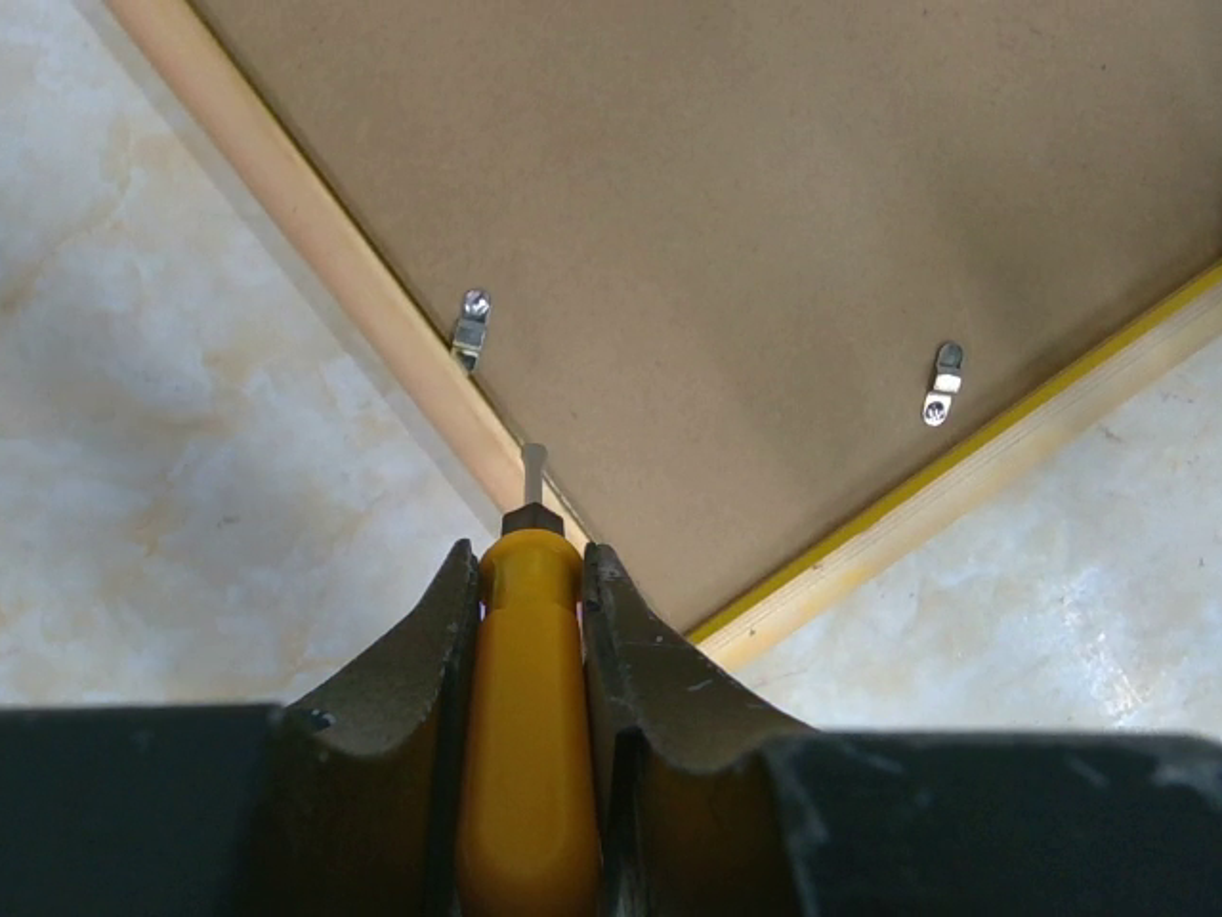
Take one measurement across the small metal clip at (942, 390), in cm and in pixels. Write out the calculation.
Actual size ≈ 2.4 cm
Edges: (933, 424), (955, 343)
Size in pixels = √((955 − 933)² + (424 − 343)²) = 84 px
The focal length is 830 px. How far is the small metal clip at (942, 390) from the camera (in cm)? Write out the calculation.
Distance = focal length × actual size / size in pixels = 830 × 2.4 / 84 = 23.7 cm
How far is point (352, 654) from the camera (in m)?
0.252
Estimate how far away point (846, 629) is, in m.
0.266
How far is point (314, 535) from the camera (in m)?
0.243
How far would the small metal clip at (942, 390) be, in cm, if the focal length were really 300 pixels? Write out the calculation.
Distance = focal length × actual size / size in pixels = 300 × 2.4 / 84 = 8.6 cm
